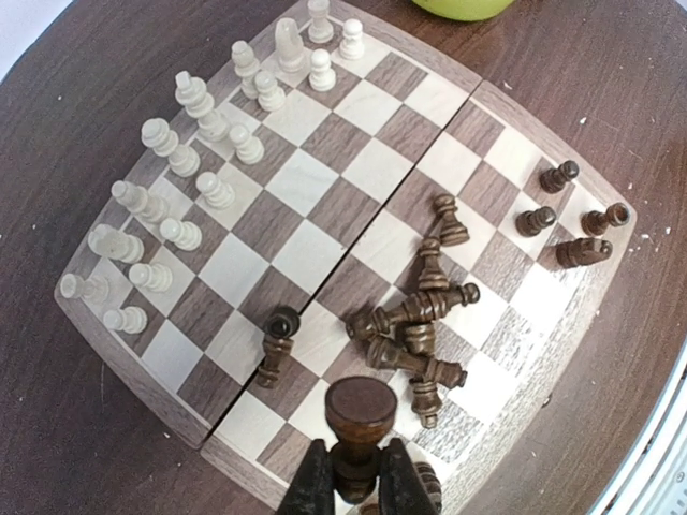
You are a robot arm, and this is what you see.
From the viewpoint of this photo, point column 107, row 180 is 22 cm away.
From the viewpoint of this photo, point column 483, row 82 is 20 cm away.
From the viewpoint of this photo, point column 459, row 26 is 24 cm away.
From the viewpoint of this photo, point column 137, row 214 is 17 cm away.
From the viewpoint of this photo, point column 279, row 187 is 19 cm away.
